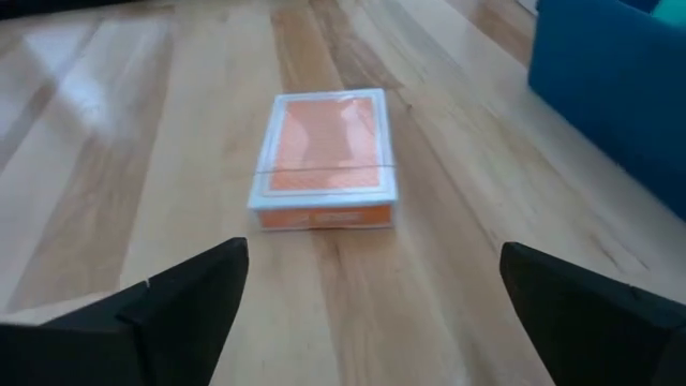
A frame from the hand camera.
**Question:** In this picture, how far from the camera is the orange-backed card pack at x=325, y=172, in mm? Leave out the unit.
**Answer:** 165

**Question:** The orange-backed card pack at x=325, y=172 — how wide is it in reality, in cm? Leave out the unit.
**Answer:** 6.6

